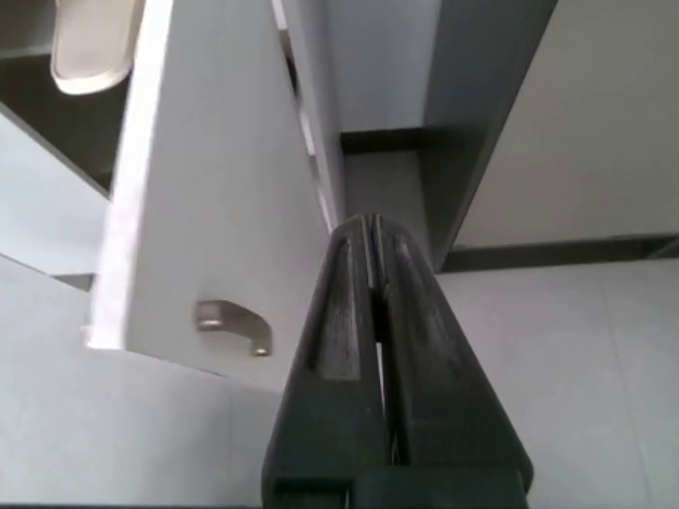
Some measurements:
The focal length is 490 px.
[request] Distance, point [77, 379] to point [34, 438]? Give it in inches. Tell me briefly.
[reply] I'd say 5.5 inches.
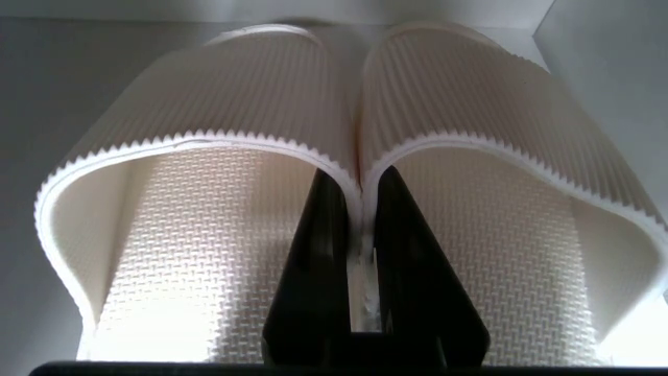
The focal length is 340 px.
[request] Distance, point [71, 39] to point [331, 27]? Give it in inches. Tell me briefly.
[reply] I'd say 6.7 inches.
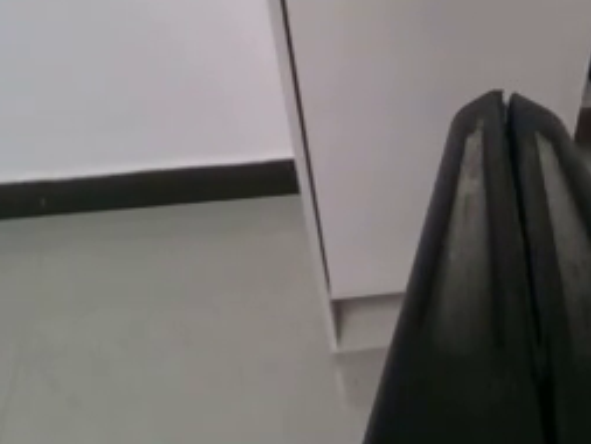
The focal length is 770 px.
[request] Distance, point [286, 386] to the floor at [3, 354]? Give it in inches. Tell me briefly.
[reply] I'd say 15.6 inches.
